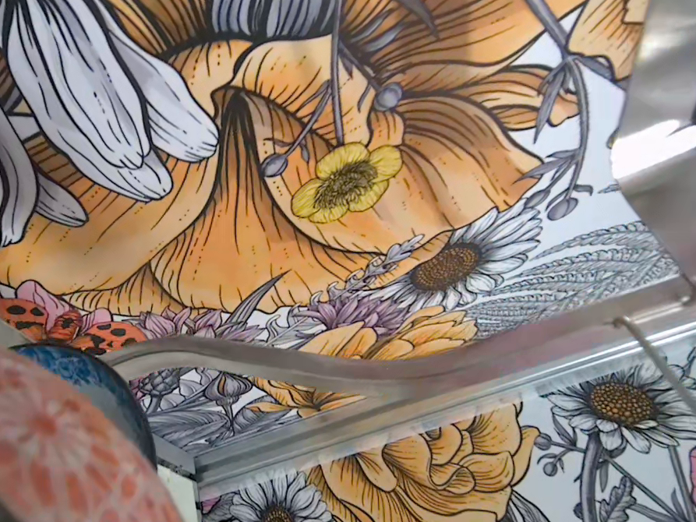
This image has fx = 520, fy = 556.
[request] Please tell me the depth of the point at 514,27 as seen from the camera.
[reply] about 28.5cm
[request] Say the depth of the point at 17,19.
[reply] about 18.2cm
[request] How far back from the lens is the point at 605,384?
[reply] about 60.5cm
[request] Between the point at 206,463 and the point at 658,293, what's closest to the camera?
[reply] the point at 658,293
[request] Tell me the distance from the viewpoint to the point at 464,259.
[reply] about 43.7cm
